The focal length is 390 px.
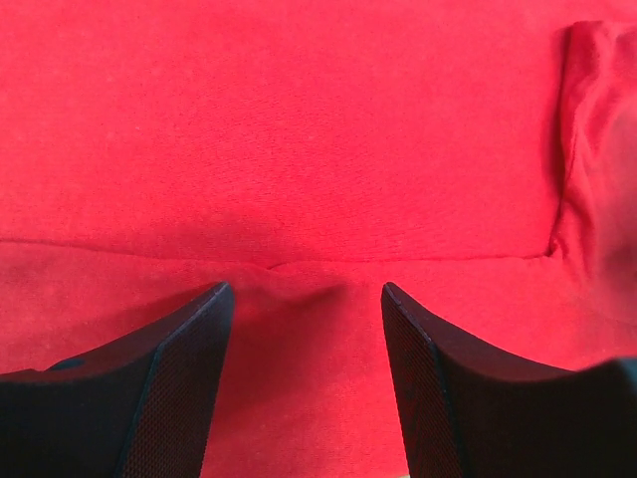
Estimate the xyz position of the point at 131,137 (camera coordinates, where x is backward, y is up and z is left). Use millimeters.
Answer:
(-140, 38, 68)

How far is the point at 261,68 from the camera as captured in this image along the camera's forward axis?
15.7 centimetres

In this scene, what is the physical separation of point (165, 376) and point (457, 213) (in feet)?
0.52

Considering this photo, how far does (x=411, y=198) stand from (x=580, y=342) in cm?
14.4

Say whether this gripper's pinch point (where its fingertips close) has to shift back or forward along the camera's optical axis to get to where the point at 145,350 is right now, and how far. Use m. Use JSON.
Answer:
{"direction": "back", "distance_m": 0.065}

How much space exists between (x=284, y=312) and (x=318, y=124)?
80mm

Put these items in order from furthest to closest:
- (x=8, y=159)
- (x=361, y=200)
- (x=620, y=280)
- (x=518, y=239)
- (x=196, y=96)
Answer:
(x=620, y=280)
(x=518, y=239)
(x=361, y=200)
(x=196, y=96)
(x=8, y=159)

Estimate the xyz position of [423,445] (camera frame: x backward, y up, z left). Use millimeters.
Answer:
(-90, -47, -24)

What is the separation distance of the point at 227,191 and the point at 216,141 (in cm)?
2.0

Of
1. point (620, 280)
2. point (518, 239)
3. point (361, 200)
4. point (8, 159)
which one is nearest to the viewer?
point (8, 159)

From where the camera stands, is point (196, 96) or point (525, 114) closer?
point (196, 96)

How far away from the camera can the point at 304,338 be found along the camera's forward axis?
16.4cm

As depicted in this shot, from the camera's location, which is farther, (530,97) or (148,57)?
(530,97)

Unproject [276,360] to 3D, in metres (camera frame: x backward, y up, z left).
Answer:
(-0.159, -0.048, 0.018)

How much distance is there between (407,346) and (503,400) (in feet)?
0.19

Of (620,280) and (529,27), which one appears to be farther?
(620,280)

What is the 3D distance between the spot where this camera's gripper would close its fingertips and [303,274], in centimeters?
1.5

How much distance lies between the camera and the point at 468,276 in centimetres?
19.9

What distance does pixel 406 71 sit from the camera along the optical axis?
0.607 feet

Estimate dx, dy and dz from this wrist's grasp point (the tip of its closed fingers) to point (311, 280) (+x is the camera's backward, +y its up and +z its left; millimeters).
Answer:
(-15, 3, -2)

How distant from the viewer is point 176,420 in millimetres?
94

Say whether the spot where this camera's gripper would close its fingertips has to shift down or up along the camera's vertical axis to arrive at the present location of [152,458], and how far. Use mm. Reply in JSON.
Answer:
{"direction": "down", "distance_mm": 26}

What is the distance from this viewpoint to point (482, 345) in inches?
3.46

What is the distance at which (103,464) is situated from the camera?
6.7cm

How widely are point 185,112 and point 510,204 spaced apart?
17.1cm

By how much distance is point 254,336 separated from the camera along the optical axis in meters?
0.15

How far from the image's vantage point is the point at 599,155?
0.23 metres
